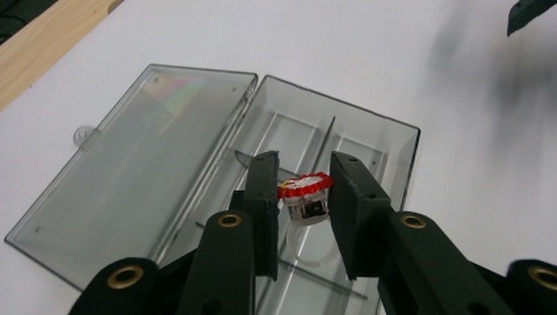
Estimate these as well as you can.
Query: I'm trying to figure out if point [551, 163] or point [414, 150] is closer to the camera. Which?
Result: point [414, 150]
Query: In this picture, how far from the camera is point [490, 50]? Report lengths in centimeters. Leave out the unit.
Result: 30.3
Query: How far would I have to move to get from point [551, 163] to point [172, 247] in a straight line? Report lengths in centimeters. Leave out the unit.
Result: 32.5
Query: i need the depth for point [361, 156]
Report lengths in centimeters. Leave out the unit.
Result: 24.4
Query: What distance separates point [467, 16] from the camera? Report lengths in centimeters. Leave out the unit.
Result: 32.4
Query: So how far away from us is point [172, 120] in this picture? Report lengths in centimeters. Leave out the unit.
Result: 25.6
